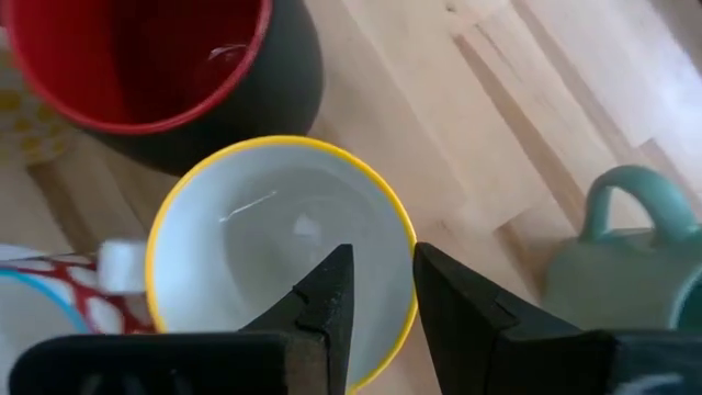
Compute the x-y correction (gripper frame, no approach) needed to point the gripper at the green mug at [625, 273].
97 mm right, 23 mm down
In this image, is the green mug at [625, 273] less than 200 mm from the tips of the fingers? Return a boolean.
true
